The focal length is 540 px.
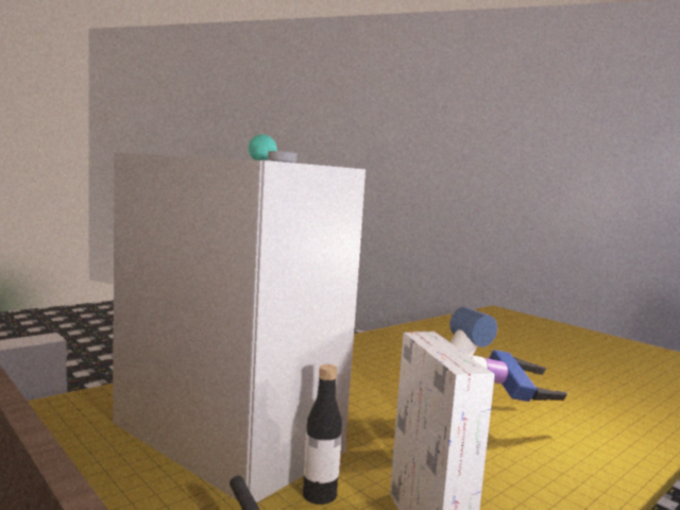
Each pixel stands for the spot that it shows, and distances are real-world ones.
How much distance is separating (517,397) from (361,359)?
0.600 m

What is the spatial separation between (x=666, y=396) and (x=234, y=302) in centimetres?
128.7

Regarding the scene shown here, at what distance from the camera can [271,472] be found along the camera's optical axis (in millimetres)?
929

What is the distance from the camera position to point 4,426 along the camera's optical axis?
44.5cm

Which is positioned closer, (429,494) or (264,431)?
(429,494)

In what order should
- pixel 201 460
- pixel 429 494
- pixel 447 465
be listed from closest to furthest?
pixel 447 465, pixel 429 494, pixel 201 460

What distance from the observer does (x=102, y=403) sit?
1.252 m

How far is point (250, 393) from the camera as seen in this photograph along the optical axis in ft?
2.861

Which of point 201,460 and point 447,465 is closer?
point 447,465

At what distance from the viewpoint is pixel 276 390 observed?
0.910 meters

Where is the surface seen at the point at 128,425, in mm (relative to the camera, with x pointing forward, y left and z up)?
(1122, 433, -348)

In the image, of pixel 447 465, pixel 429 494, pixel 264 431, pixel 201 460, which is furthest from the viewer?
pixel 201 460

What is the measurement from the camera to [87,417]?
3.875 feet

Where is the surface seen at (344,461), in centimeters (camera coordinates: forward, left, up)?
(105.5, -0.9, -40.2)

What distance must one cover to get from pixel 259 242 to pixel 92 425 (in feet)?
2.039

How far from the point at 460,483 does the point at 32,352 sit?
2388mm

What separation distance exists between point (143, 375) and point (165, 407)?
8.4cm

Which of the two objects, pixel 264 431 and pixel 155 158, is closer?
pixel 264 431

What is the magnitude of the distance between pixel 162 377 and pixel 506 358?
2.410ft

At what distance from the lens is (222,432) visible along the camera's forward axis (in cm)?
92.5

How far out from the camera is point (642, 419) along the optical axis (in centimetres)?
133.2

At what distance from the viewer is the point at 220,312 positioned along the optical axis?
0.905 meters

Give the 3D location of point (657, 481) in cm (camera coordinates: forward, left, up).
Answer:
(104.2, -62.1, -44.4)
